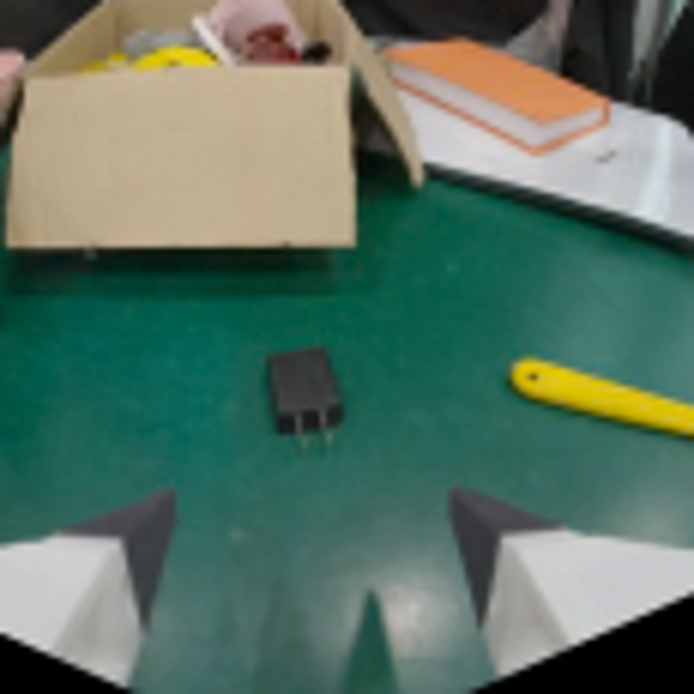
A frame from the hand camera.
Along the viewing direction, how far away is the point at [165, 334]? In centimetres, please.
Approximately 31.5 cm.
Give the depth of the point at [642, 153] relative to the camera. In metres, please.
Estimated at 0.483 m.
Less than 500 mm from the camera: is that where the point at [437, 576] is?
yes
